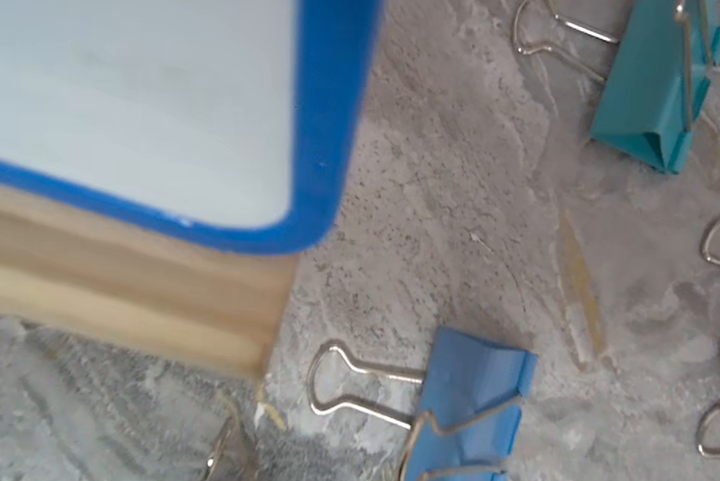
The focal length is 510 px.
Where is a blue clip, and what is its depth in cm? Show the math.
Pixel: (473, 382)
Endpoints: (308, 393), (512, 447)
Span in the image = √((512 - 308)² + (447 - 393)²) = 211 px
Actual span ≈ 6.8 cm
Depth = focal length · actual span / span in the image = 510 · 6.8 / 211 = 16.4 cm
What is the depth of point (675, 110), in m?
0.158
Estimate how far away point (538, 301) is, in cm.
17.2
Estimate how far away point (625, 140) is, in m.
0.170
